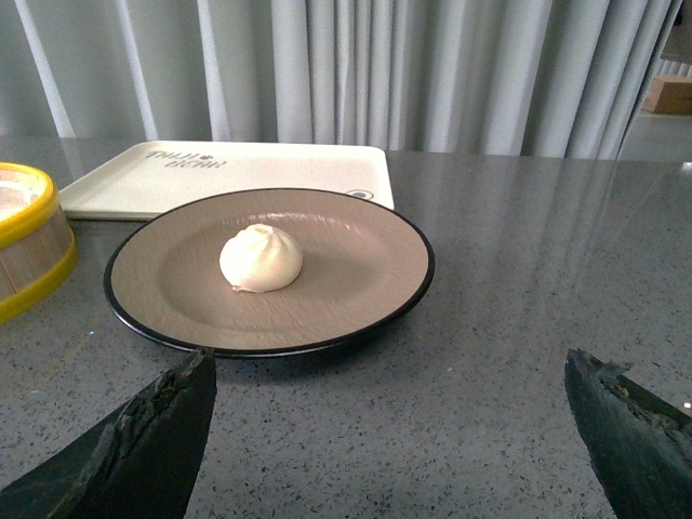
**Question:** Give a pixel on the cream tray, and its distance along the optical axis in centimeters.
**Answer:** [217, 173], 58.3 centimeters

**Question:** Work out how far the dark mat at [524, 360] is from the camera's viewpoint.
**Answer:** Not in frame.

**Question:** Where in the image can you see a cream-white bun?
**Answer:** [261, 260]

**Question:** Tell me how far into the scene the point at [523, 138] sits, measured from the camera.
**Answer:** About 72.3 centimeters.

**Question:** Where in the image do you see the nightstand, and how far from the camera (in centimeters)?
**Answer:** Not in frame.

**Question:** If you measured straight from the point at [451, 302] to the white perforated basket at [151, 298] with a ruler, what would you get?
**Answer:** Not in this picture.

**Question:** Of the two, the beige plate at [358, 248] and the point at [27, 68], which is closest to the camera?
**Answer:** The beige plate at [358, 248].

